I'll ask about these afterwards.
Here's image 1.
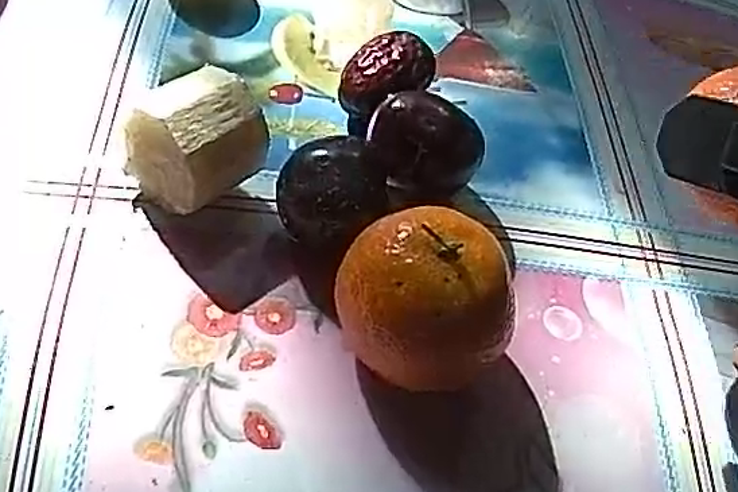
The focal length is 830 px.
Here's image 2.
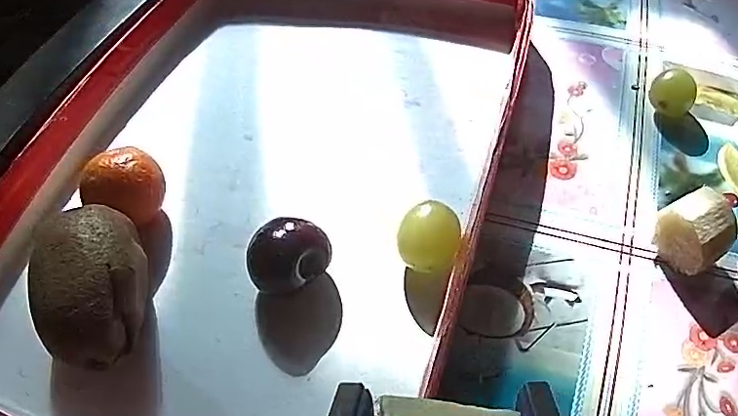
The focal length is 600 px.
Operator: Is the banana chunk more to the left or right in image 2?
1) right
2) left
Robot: 1)
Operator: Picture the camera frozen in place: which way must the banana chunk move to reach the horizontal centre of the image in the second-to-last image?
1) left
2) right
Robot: 2)
